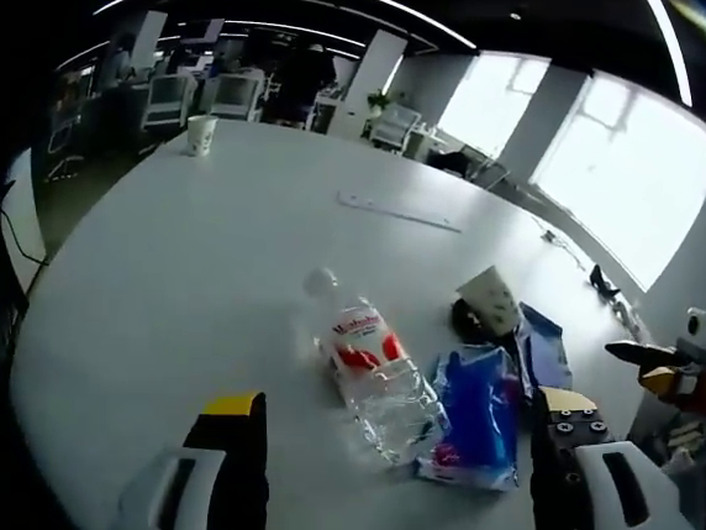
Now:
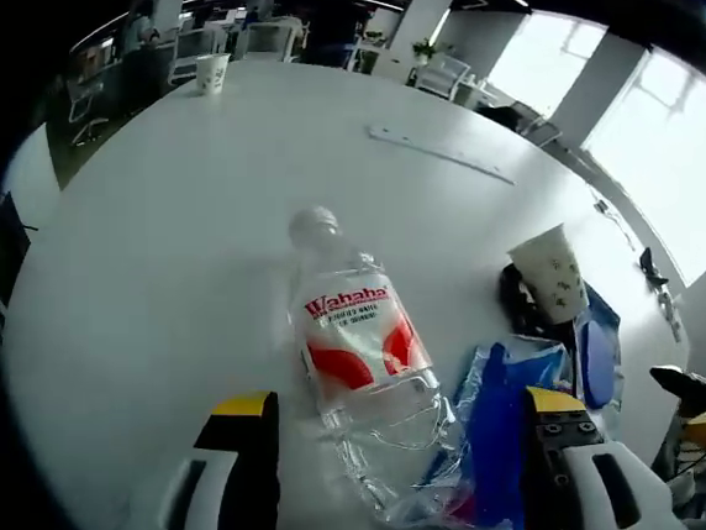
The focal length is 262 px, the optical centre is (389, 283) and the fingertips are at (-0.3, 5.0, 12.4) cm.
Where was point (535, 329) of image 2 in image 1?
[482, 342]
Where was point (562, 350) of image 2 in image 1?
[502, 351]
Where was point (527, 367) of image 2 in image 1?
[477, 365]
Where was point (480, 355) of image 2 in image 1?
[443, 361]
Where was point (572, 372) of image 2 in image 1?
[516, 369]
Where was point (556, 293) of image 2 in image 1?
[494, 313]
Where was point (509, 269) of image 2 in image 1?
[459, 302]
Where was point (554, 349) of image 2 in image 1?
[495, 351]
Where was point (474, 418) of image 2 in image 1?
[447, 404]
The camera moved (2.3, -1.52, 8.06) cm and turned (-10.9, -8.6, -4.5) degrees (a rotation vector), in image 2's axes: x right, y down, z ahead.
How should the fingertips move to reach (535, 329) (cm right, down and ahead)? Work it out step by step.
Same point in image 1: (482, 342)
Lens distortion: noticeable, but triangulation still works here
Without the rotation = (482, 342) rotated by (10.9, 8.6, 4.5) degrees = (523, 302)
Shift in y = 302 - 329 = -27 px
Pixels from centre = 302 - 283 = 19 px
Depth = (focal length * move down - pixels from centre * move ahead) / shift = (262 * (-1.52) - 19 * 8.06) / (-27) = (-398.24 - 153.14) / (-27) = -551.38 / (-27) = 20.4 cm
Right of the camera ≈ 12.9 cm
Down from the camera ≈ 4.0 cm
Offset = (right, down, depth) - fingertips = (12.9, 4.0, 20.4) - (-0.3, 5.0, 12.4) = (13.2, -1.0, 8.0) cm
Between the fingers? no
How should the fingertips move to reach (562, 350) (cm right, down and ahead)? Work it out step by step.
Same point in image 1: (502, 351)
Lens distortion: too large to triangulate
Estimated depth ≈ 15.2 cm
Right of the camera ≈ 12.2 cm
Down from the camera ≈ 4.7 cm
Offset = (right, down, depth) - fingertips = (12.2, 4.7, 15.2) - (-0.3, 5.0, 12.4) = (12.5, -0.3, 2.8) cm
Between the fingers? no
